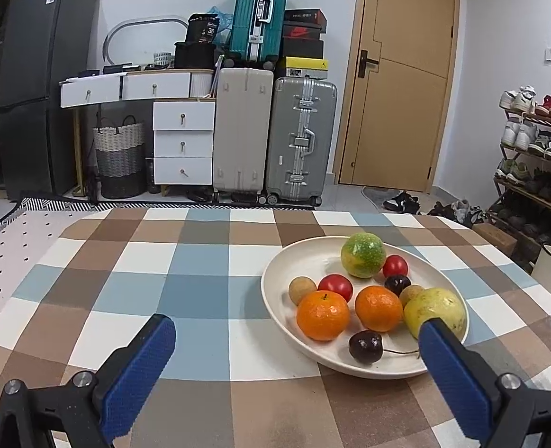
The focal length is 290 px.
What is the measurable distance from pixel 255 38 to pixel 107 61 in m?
1.226

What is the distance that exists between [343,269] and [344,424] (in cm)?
22.2

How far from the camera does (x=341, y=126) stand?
2538 mm

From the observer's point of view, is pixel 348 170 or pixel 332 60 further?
pixel 348 170

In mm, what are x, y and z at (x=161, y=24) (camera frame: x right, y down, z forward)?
(-912, -1544, 1748)

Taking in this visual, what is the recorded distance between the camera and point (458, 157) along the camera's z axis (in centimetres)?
251.4

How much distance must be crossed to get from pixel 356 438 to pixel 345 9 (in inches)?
111.37

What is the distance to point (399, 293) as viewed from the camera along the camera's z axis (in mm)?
334

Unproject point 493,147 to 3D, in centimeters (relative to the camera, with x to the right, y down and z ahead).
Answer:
(189.9, -70.0, 197.2)

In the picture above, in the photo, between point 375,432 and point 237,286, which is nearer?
point 375,432

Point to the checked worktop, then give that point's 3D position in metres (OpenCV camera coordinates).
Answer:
[190, 277], at (-0.108, 0.067, 0.357)

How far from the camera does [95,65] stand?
179.7 cm

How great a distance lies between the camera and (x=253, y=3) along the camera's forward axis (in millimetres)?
1537

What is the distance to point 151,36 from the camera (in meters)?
1.777

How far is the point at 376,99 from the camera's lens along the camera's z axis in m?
2.442

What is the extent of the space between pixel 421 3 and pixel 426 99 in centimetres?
105.1

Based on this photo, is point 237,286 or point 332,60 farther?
point 332,60

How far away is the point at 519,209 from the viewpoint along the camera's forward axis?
1566 millimetres
